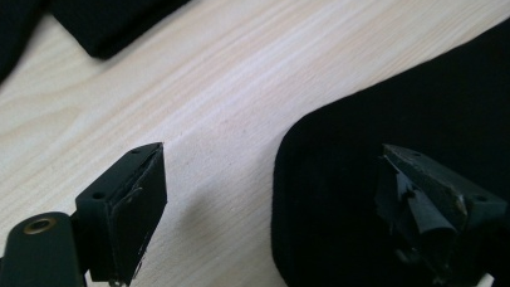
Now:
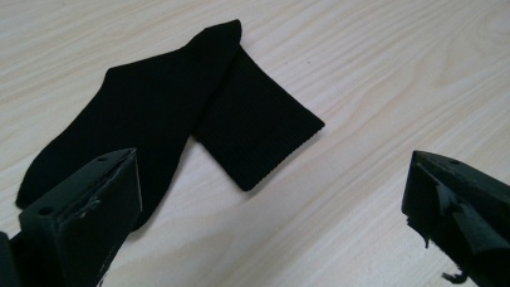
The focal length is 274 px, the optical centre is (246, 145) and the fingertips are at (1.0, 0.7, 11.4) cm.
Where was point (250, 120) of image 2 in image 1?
out of view
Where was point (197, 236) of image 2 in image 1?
[39, 113]
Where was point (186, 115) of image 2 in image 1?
out of view
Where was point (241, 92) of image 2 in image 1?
out of view
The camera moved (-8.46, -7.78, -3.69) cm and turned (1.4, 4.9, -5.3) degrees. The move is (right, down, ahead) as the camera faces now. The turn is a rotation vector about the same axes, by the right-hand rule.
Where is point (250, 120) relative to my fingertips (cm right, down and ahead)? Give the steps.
In image 1: out of view, so can't triangulate
Depth by eye ≈ 18.8 cm
Right of the camera = (x - centre x) * depth / focal length = (250 - 246) * 18.8 / 274 = 0.3 cm
Down from the camera = (y - centre y) * depth / focal length = (120 - 145) * 18.8 / 274 = -1.7 cm
From the fingertips = (right, down, depth) - fingertips = (0.3, -1.7, 18.8) - (1.0, 0.7, 11.4) = (-0.7, -2.4, 7.4) cm
Between the fingers? no
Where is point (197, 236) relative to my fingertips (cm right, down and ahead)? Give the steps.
In image 1: (39, 113)
Lens distortion: small
Without the rotation = (39, 113) rotated by (-1.4, -4.9, 5.3) degrees = (4, 96)
Parallax in x = 4 - 197 = -193 px
Pixels from centre = 4 - 246 = -242 px
Depth = (focal length * move right - pixels from centre * move ahead) / parallax = (274 * (-8.46) - (-242) * (-3.69)) / (-193) = (-2318.04 - 892.98) / (-193) = -3211.02 / (-193) = 16.6 cm
Right of the camera = (x - centre x) * depth / focal length = (197 - 246) * 16.6 / 274 = -3.0 cm
Down from the camera = (y - centre y) * depth / focal length = (236 - 145) * 16.6 / 274 = 5.5 cm
From the fingertips = (right, down, depth) - fingertips = (-3.0, 5.5, 16.6) - (1.0, 0.7, 11.4) = (-4.0, 4.8, 5.2) cm
Between the fingers? no
